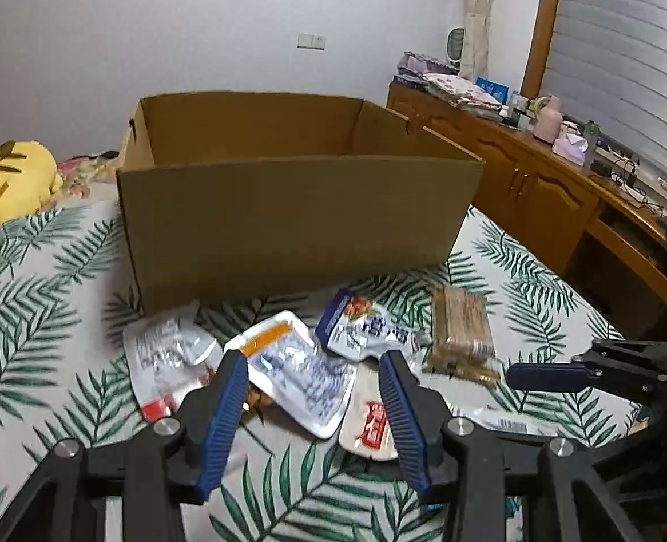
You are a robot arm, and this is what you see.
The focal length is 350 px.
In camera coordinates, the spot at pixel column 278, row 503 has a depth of 6.3 inches.
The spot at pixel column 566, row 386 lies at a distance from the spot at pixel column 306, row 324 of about 7.6 inches.
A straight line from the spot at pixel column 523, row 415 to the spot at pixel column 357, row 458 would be 5.5 inches long.
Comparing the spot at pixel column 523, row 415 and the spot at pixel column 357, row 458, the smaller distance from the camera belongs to the spot at pixel column 357, row 458.
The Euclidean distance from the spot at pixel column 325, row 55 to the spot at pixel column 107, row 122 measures 52.5 inches.
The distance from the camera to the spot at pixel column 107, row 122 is 60.2 inches.
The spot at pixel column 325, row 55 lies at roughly 72.5 inches from the camera.
